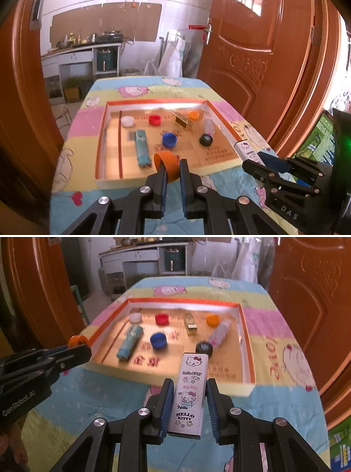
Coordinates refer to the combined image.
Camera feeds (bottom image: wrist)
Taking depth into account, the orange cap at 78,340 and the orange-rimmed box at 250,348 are 237 mm apart.
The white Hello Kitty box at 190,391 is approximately 23 mm in width.
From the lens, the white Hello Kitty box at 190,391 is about 113 mm away.
